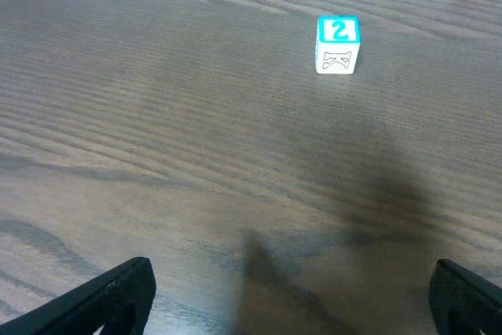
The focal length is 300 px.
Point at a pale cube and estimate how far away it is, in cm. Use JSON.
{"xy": [337, 29], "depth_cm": 21.8}
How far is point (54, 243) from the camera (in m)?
0.177
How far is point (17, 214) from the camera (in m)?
0.185
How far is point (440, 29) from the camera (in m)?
0.261
